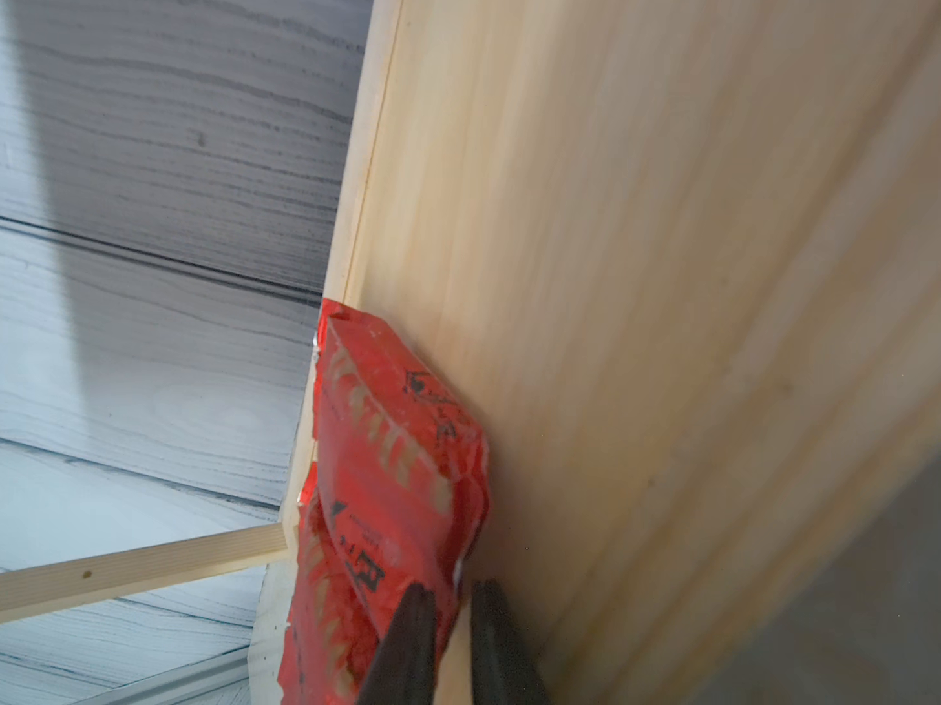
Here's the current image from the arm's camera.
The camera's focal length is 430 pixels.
Input: If the jaws kept going straight ahead, would they pass within 5 cm of the red tea bag at (399,454)?
[a] No
[b] Yes
Output: [b] Yes
Input: How far past the fingertips, in the pointing direction, is the red tea bag at (399,454)?
Output: 1.0 cm
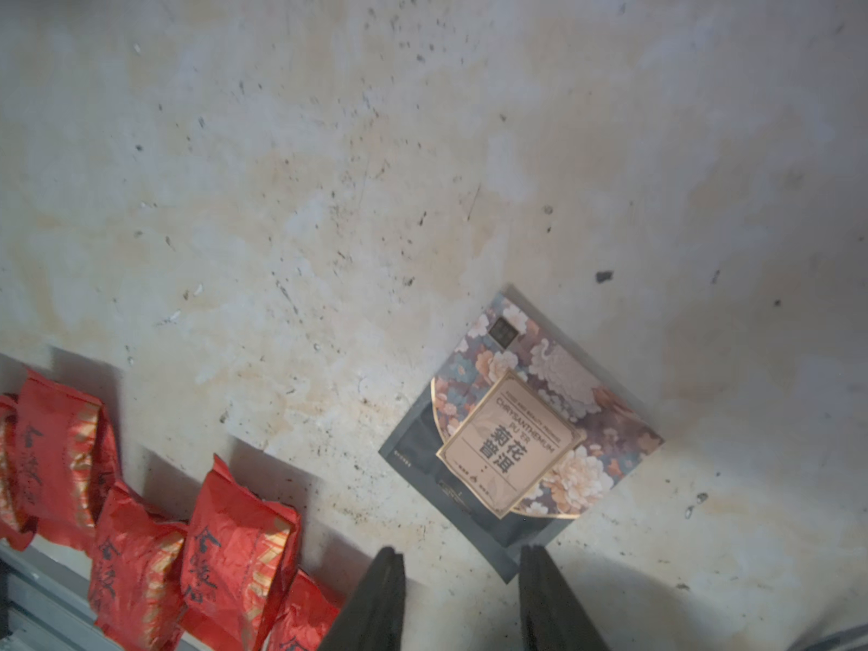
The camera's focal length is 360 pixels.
Input: If the jaws kept going straight ahead, would they pass within 5 cm of the black tea bag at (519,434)?
[a] No
[b] Yes
Output: [b] Yes
Input: How far past the fingertips, in the pointing direction, is the black tea bag?
[a] 5.6 cm
[b] 21.2 cm
[c] 13.6 cm
[d] 8.7 cm
Output: [a] 5.6 cm
